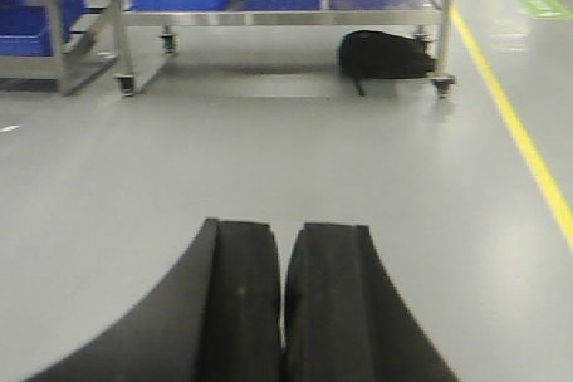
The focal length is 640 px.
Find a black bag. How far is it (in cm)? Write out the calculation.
Location: (382, 57)
Endpoints: (338, 68), (424, 45)
Apparent size = √((424 - 338)² + (68 - 45)²) = 89 px
Actual size ≈ 42.4 cm
Distance from the camera = focal length · actual size / apparent size = 640 · 42.4 / 89 = 304.9 cm
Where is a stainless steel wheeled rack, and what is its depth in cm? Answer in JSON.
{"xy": [283, 19], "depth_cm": 269.2}
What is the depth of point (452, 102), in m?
2.715
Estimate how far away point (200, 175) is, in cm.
215.3
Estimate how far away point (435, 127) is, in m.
2.480
